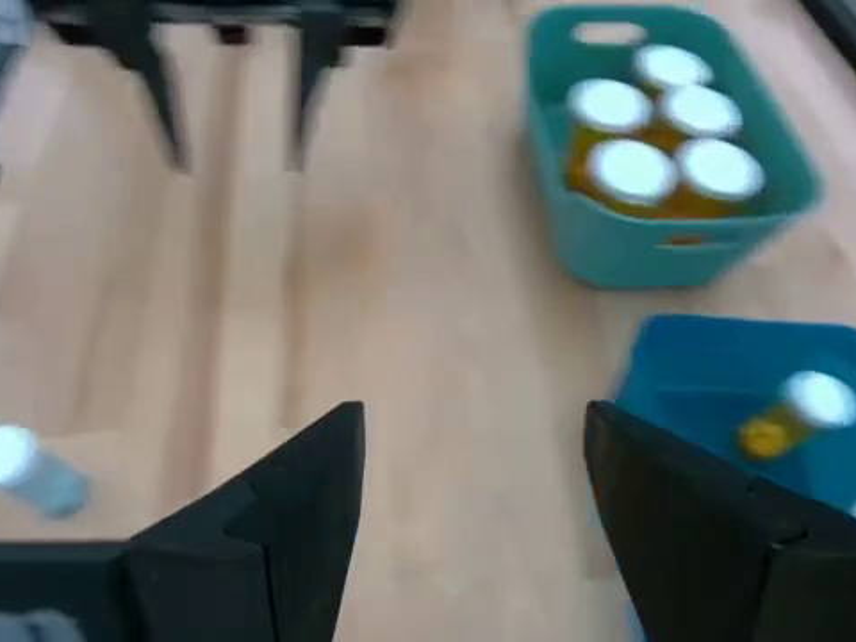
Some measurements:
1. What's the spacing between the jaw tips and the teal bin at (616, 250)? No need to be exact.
25cm
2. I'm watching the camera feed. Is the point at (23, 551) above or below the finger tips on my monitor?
below
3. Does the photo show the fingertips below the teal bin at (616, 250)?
yes
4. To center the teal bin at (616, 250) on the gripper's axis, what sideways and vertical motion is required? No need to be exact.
right: 10cm and down: 2cm
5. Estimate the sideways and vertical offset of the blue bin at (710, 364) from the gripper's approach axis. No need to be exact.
right: 15cm and down: 8cm
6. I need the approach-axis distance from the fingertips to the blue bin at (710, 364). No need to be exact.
19cm
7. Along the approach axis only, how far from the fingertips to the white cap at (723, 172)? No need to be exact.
25cm
